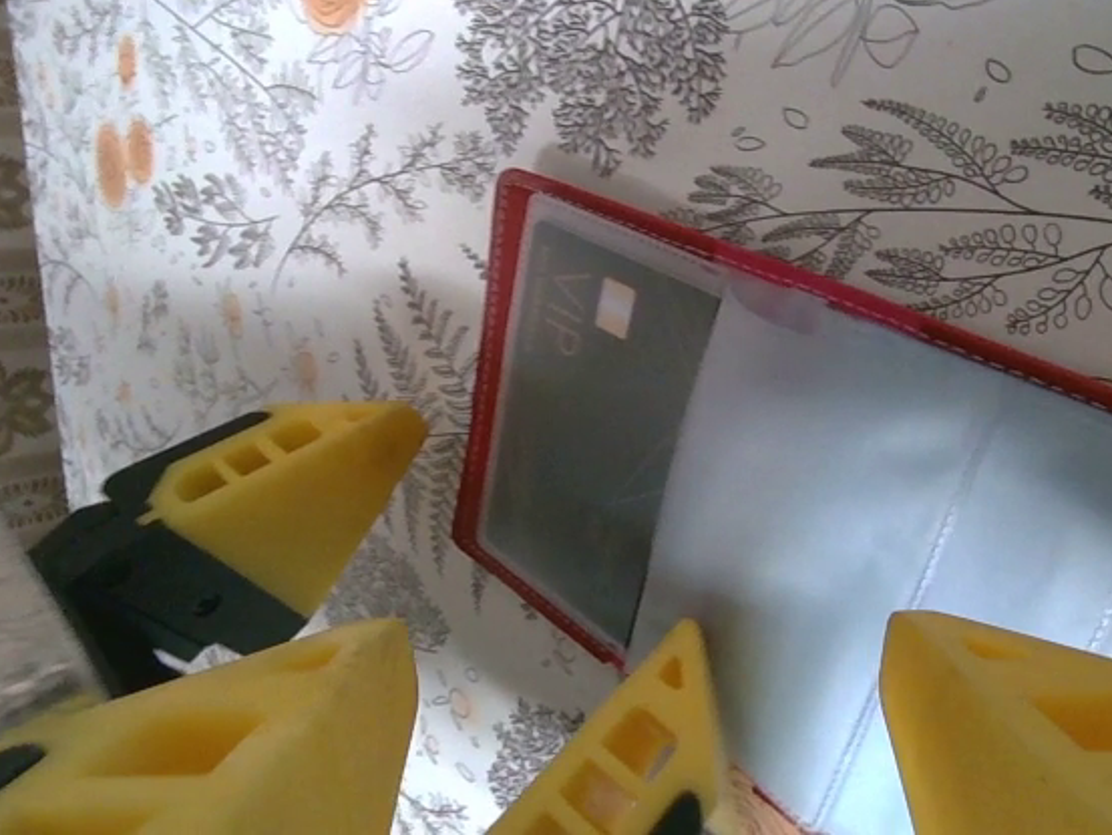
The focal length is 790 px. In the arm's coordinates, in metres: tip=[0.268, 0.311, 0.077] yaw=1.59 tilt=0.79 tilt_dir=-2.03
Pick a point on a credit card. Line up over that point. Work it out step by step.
Credit card: pixel (608, 341)
Where the gripper would land: (865, 528)
Offset right in the picture: about -0.056 m
Offset up in the picture: about 0.029 m
Picture right, in the arm's axes = (cos(yaw), sin(yaw)) = (cos(1.59), sin(1.59)) = (-0.019, 1.000)
Picture up, in the arm's axes = (-sin(yaw), cos(yaw)) = (-1.000, -0.019)
Move = offset right * picture right + offset up * picture up = -0.056 * (-0.019, 1.000) + 0.029 * (-1.000, -0.019) = (-0.028, -0.057) m
New position = tip + move = (0.268, 0.311) + (-0.028, -0.057) = (0.240, 0.254) m
Distance to move = sqrt((-0.028)^2 + (-0.057)^2) = 0.064 m
Lined up before moving (within 0.02 m)? 0.064 >= 0.02, so no
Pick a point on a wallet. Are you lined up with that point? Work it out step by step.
Wallet: pixel (728, 441)
Where the gripper would land: (865, 528)
Offset right in the picture: about -0.027 m
Offset up in the picture: about 0.012 m
Picture right, in the arm's axes = (cos(yaw), sin(yaw)) = (cos(1.59), sin(1.59)) = (-0.019, 1.000)
Picture up, in the arm's axes = (-sin(yaw), cos(yaw)) = (-1.000, -0.019)
Move = offset right * picture right + offset up * picture up = -0.027 * (-0.019, 1.000) + 0.012 * (-1.000, -0.019) = (-0.011, -0.027) m
New position = tip + move = (0.268, 0.311) + (-0.011, -0.027) = (0.257, 0.284) m
Distance to move = sqrt((-0.011)^2 + (-0.027)^2) = 0.029 m
Lined up (within 0.02 m)? 0.029 >= 0.02, so no
